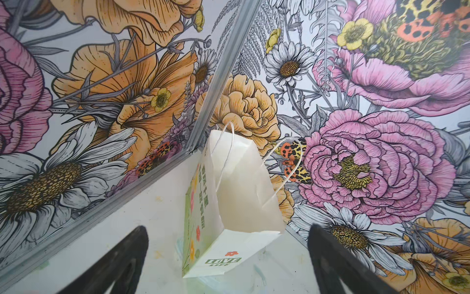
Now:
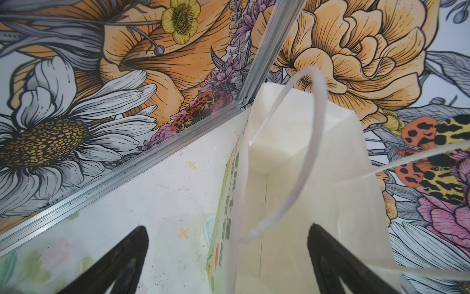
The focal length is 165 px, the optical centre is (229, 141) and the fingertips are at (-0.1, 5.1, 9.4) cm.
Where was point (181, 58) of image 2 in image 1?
[155, 120]
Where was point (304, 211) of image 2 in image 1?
[242, 198]
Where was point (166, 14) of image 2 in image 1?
[154, 98]
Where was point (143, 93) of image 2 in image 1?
[127, 143]
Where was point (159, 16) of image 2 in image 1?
[151, 99]
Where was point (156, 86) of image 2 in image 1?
[136, 138]
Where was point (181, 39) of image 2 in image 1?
[158, 110]
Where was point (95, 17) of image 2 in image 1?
[121, 101]
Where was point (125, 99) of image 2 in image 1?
[115, 147]
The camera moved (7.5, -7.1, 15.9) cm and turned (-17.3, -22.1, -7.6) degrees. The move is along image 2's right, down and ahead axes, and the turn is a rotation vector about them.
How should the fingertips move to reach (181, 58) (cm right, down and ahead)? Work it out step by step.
In image 1: (155, 120)
Lens distortion: small
Corrected for the turn = (155, 120) rotated by (17.3, 22.1, 7.6) degrees = (227, 64)
Shift in x = 227 - 181 = 46 px
Pixels from centre = 227 - 229 = -2 px
Depth = (focal length * move right - pixels from centre * move ahead) / shift = (165 * 7.5 - (-2) * 15.9) / 46 = (1237.5 - (-31.8)) / 46 = 1269.3 / 46 = 27.6 cm
Right of the camera ~ -8.0 cm
Down from the camera ~ -13.0 cm
From the fingertips = (right, down, depth) - fingertips = (-8.0, -13.0, 27.6) - (-0.1, 5.1, 9.4) = (-7.9, -18.1, 18.2) cm
Is that point where the fingertips would close? no
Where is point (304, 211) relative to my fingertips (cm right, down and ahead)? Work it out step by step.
In image 1: (242, 198)
Lens distortion: small
Corrected for the turn = (242, 198) rotated by (17.3, 22.1, 7.6) degrees = (304, 154)
Shift in y = 154 - 211 = -57 px
Pixels from centre = 154 - 141 = 13 px
Depth = (focal length * move down - pixels from centre * move ahead) / shift = (165 * (-7.1) - 13 * 15.9) / (-57) = (-1171.5 - 206.7) / (-57) = -1378.2 / (-57) = 24.2 cm
Right of the camera ~ 11.0 cm
Down from the camera ~ 9.6 cm
From the fingertips = (right, down, depth) - fingertips = (11.0, 9.6, 24.2) - (-0.1, 5.1, 9.4) = (11.1, 4.5, 14.8) cm
Is that point where the fingertips would close? no
